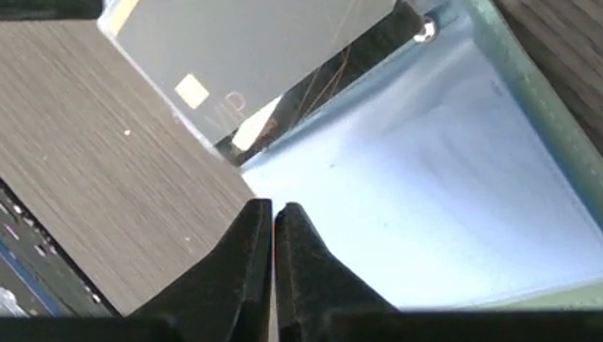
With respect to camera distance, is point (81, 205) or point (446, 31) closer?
point (446, 31)

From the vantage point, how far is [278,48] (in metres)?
0.160

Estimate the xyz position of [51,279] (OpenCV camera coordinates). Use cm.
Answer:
(-14.8, 6.4, 37.4)

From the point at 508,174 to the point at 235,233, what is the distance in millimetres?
67

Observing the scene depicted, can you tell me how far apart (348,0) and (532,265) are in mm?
79

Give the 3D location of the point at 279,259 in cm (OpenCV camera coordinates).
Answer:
(-0.4, 1.5, 11.0)

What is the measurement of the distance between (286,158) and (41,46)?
0.426 feet

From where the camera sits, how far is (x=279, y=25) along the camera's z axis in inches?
6.14

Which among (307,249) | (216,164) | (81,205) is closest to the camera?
(307,249)

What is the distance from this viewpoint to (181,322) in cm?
7.8

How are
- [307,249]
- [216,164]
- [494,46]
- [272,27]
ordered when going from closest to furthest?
[307,249] → [494,46] → [272,27] → [216,164]

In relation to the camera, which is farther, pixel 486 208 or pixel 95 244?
pixel 95 244

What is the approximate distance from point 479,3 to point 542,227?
0.055m

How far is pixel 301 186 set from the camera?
18.8 cm

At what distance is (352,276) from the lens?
0.097 metres

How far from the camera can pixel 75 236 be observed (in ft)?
1.062

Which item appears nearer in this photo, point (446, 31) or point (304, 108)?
point (446, 31)

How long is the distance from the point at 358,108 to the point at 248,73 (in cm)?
3.1

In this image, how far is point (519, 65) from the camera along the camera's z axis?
0.138 metres

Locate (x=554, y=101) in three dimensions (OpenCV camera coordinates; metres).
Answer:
(0.055, -0.015, 0.137)

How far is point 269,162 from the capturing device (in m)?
0.187

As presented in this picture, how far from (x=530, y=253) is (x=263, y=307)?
0.085 m

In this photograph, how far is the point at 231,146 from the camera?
0.615 feet
